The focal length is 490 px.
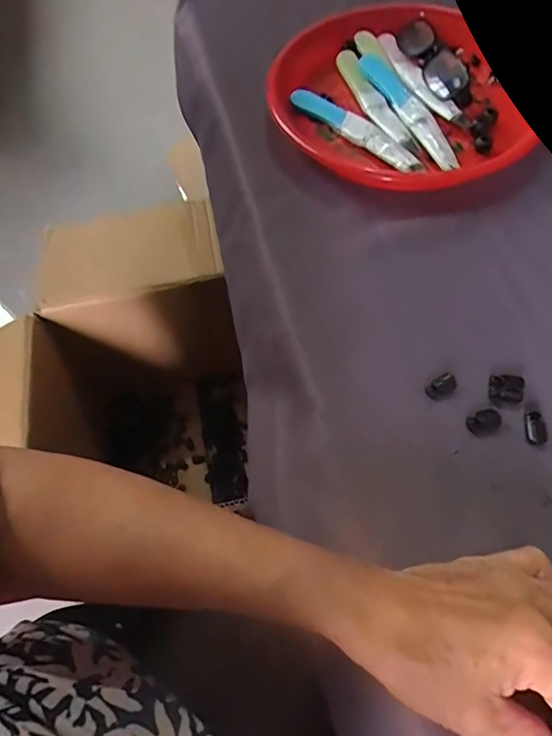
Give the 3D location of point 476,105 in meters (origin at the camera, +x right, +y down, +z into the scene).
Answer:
(0.189, -0.247, 0.460)

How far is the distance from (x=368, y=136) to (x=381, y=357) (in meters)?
0.228

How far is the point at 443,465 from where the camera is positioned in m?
0.315

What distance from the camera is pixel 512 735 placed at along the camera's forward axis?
0.225 m

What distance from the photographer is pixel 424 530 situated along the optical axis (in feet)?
0.982

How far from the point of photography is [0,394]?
2.541ft

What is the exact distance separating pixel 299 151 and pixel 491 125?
0.174m

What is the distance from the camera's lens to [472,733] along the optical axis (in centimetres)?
22.2

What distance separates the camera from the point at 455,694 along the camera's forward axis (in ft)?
0.718

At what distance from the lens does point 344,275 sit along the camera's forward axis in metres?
0.374

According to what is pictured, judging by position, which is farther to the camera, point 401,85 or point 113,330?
point 113,330

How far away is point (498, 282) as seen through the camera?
36.1 centimetres

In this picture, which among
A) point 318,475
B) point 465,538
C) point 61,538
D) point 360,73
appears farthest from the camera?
point 360,73

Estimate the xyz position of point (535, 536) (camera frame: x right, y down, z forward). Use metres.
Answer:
(0.152, 0.099, 0.288)

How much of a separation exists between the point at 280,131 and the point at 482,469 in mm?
338

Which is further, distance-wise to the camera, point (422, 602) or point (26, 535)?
point (26, 535)

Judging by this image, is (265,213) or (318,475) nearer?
(318,475)

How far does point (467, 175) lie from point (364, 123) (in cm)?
10.9

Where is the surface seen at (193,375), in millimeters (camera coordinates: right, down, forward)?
(-153, 14, 912)

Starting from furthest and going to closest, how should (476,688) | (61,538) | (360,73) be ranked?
1. (360,73)
2. (61,538)
3. (476,688)

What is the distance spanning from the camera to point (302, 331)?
361 millimetres

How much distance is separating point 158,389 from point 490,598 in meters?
0.750

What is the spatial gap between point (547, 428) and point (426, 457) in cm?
7.9
